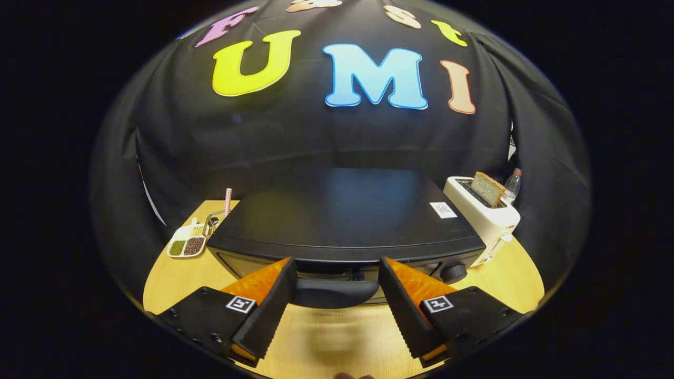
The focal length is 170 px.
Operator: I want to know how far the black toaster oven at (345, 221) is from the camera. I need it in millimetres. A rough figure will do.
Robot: 177
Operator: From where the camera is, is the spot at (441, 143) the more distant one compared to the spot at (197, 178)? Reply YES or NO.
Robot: YES
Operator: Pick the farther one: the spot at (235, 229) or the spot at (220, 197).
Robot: spot at (220, 197)
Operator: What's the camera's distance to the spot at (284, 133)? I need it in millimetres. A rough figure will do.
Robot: 477
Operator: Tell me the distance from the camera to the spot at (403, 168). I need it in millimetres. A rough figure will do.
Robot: 598
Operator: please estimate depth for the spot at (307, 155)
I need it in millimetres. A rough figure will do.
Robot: 525
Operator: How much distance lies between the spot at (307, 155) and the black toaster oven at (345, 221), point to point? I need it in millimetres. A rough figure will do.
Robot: 405
